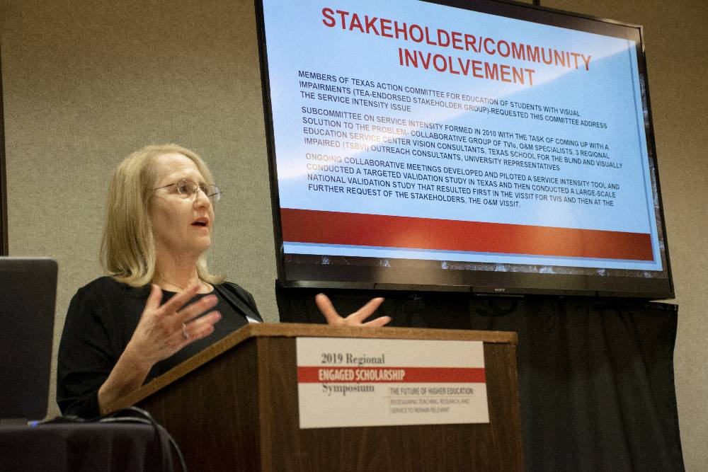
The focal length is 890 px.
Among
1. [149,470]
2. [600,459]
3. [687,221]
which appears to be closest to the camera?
[149,470]

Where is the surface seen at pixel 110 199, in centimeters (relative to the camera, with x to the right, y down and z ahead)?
(-60, -9, 219)

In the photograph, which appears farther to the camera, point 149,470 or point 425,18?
point 425,18

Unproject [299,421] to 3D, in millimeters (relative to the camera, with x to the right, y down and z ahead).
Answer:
(-75, 254, 1218)

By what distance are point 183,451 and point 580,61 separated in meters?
2.27

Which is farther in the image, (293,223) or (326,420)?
(293,223)

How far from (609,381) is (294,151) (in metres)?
1.36

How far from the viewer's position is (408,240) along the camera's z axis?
8.69 ft

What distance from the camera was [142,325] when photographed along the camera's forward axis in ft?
4.54

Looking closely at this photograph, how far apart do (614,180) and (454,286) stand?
78 centimetres

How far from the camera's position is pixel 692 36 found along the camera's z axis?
406cm

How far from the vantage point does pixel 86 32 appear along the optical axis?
9.20 ft

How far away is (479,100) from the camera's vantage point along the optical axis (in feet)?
9.59

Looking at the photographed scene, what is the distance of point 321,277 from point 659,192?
1.34 metres

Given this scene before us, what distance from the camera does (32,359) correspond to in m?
1.14

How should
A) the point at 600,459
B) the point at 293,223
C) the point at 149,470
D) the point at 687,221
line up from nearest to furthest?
1. the point at 149,470
2. the point at 293,223
3. the point at 600,459
4. the point at 687,221

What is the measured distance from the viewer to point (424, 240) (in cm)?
267

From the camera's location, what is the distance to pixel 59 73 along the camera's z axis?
2734 millimetres

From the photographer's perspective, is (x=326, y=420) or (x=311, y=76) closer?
(x=326, y=420)

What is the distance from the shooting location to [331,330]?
4.17 feet

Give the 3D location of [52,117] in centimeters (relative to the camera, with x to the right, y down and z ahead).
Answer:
(-91, -36, 270)

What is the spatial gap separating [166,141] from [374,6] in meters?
0.80

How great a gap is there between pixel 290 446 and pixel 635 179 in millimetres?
2234
